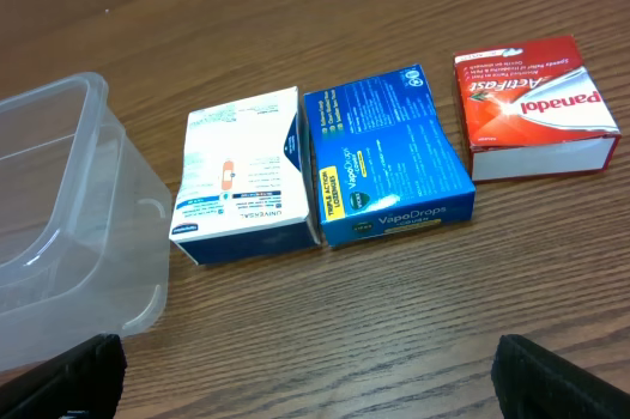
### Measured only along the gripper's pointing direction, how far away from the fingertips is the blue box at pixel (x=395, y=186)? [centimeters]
12.3 centimeters ahead.

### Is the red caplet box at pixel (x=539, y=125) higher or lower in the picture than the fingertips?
In the picture, the red caplet box at pixel (x=539, y=125) appears higher than the fingertips.

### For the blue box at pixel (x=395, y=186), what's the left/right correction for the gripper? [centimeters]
Best guess: 4.9 centimeters to the right.

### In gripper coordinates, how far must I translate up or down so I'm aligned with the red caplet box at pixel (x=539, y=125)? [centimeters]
Go 2.9 centimeters up.

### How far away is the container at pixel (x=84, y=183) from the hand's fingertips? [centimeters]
approx 13.2 centimeters

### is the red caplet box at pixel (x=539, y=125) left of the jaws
No.

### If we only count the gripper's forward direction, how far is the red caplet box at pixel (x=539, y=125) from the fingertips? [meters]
About 0.136 meters.

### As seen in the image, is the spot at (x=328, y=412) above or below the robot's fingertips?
The spot at (x=328, y=412) appears below the robot's fingertips in the image.

